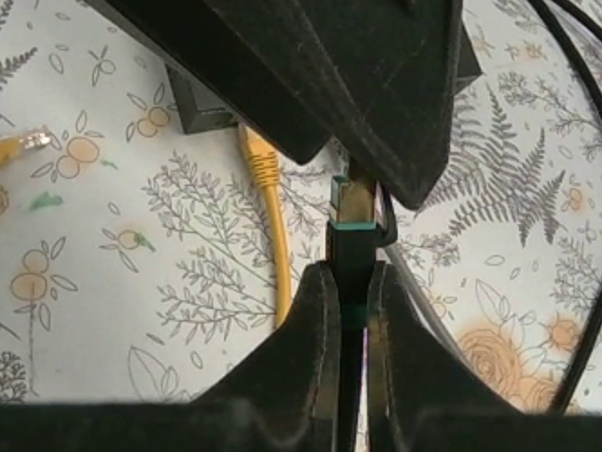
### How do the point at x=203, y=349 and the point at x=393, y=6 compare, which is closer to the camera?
Pretty sure it's the point at x=393, y=6.

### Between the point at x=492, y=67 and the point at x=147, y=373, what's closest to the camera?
The point at x=147, y=373 is nearer.

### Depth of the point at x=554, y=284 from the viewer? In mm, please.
Somewhere near 377mm.

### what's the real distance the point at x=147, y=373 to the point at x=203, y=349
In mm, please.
Straight line: 24mm.

